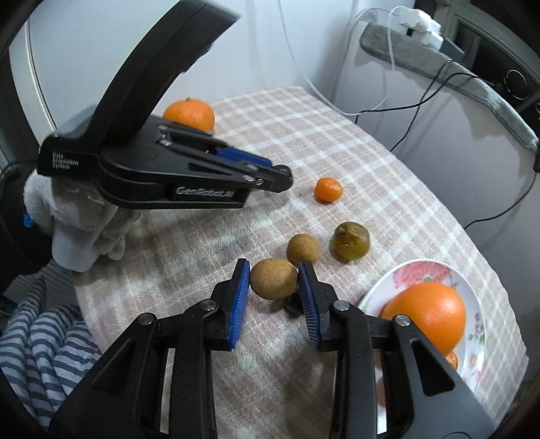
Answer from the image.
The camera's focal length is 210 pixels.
Under 4 inches from the camera, the greenish fruit @ (x=350, y=241)? -> no
Can you tell how far the spot at pixel (x=207, y=271) is from the camera? -> ~6.3 inches
Please estimate how far the brown fruit @ (x=273, y=279) lies from the small orange @ (x=328, y=190). -> ~4.5 inches
Depth estimate for the brown fruit @ (x=273, y=279), please. -> ~4.8 inches
Let me check the distance from the spot at pixel (x=409, y=105) to the spot at pixel (x=334, y=122). -> ~8.1 inches
